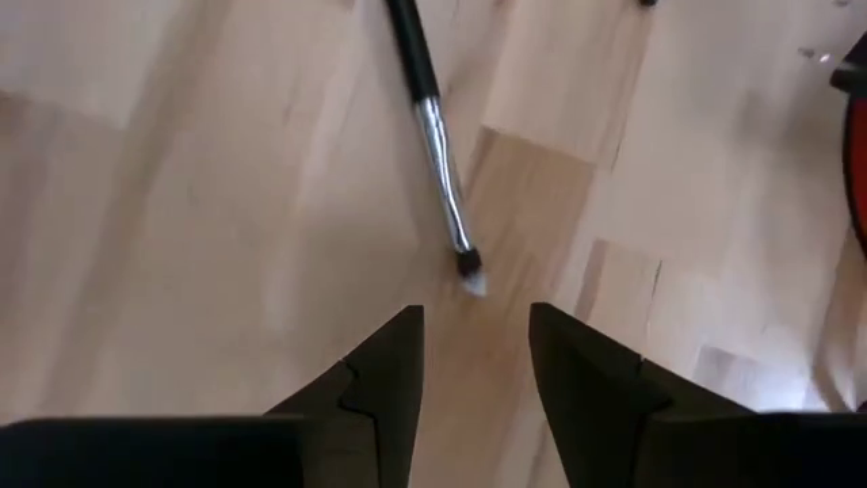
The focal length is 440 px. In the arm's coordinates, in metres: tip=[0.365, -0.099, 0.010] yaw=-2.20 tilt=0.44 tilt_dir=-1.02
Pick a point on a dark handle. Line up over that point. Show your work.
Dark handle: pixel (408, 27)
Where the gripper would land: (467, 310)
Gap right in the picture ≈ -0.018 m
Gap up in the picture ≈ 0.077 m
Picture right, in the arm's axes = (cos(yaw), sin(yaw)) = (cos(-2.20), sin(-2.20)) = (-0.589, -0.808)
Picture up, in the arm's axes = (-sin(yaw), cos(yaw)) = (0.808, -0.589)
Move = gap right · picture right + gap up · picture up = -0.018 · (-0.589, -0.808) + 0.077 · (0.808, -0.589) = (0.073, -0.031) m
Target = tip + move = (0.365, -0.099) + (0.073, -0.031) = (0.438, -0.130) m
Length of the move = √(0.073² + (-0.031)²) = 0.079 m
Lined up already (within 0.02 m)? 0.079 ≥ 0.02, so no
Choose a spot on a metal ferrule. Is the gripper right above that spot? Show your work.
Metal ferrule: pixel (428, 113)
Where the gripper would land: (467, 310)
Gap right in the picture ≈ -0.012 m
Gap up in the picture ≈ 0.054 m
Picture right, in the arm's axes = (cos(yaw), sin(yaw)) = (cos(-2.20), sin(-2.20)) = (-0.589, -0.808)
Picture up, in the arm's axes = (-sin(yaw), cos(yaw)) = (0.808, -0.589)
Move = gap right · picture right + gap up · picture up = -0.012 · (-0.589, -0.808) + 0.054 · (0.808, -0.589) = (0.051, -0.022) m
Target = tip + move = (0.365, -0.099) + (0.051, -0.022) = (0.416, -0.121) m
Length of the move = √(0.051² + (-0.022)²) = 0.056 m
Lined up (within 0.02 m)? 0.056 ≥ 0.02, so no
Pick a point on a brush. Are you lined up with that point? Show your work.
Brush: pixel (420, 75)
Where the gripper would land: (467, 310)
Gap right in the picture ≈ -0.015 m
Gap up in the picture ≈ 0.065 m
Picture right, in the arm's axes = (cos(yaw), sin(yaw)) = (cos(-2.20), sin(-2.20)) = (-0.589, -0.808)
Picture up, in the arm's axes = (-sin(yaw), cos(yaw)) = (0.808, -0.589)
Move = gap right · picture right + gap up · picture up = -0.015 · (-0.589, -0.808) + 0.065 · (0.808, -0.589) = (0.061, -0.026) m
Target = tip + move = (0.365, -0.099) + (0.061, -0.026) = (0.426, -0.125) m
Length of the move = √(0.061² + (-0.026)²) = 0.066 m
Lined up (within 0.02 m)? 0.066 ≥ 0.02, so no
